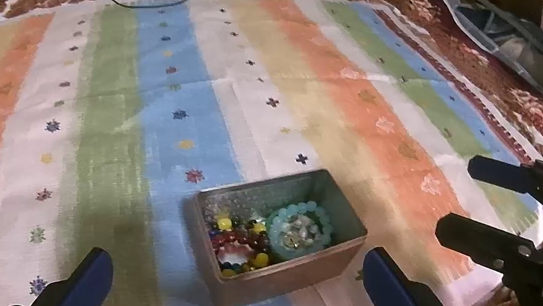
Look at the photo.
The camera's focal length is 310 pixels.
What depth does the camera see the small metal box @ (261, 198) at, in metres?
Approximately 0.314 metres.
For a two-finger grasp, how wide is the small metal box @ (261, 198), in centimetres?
Approximately 10.9 centimetres.
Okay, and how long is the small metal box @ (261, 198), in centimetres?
Approximately 16.0 centimetres.
